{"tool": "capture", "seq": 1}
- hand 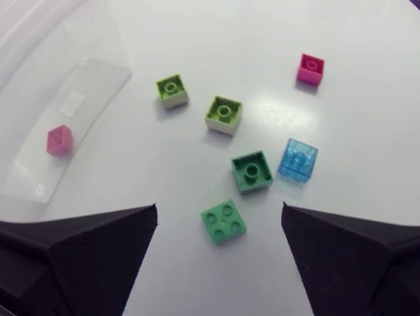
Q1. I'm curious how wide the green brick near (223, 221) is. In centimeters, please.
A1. 3.2

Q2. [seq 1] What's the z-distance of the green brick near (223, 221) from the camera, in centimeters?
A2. 19.3

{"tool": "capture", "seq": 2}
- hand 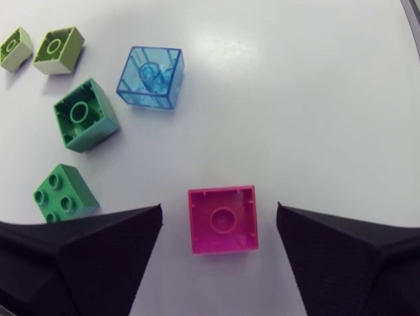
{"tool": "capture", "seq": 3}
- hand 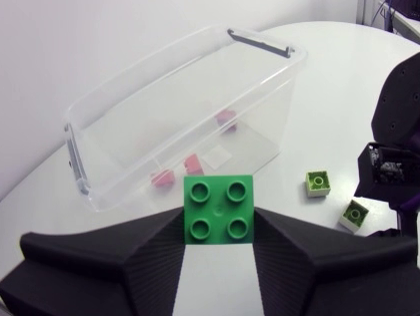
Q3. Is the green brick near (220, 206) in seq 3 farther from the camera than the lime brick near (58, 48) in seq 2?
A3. Nope

